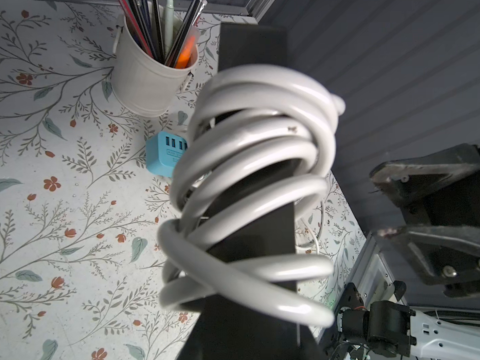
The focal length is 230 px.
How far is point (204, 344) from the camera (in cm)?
6.8
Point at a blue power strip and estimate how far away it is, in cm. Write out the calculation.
Pixel: (166, 146)
Edge pixels: (151, 172), (172, 134)
Apparent span = √((172 - 151)² + (172 - 134)²) = 43 px
Actual span ≈ 5.6 cm
Depth = focal length × actual span / apparent span = 230 × 5.6 / 43 = 30.0 cm
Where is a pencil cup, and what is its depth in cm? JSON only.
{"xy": [145, 84], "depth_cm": 31.2}
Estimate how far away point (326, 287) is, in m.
0.54
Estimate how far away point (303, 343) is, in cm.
7.5
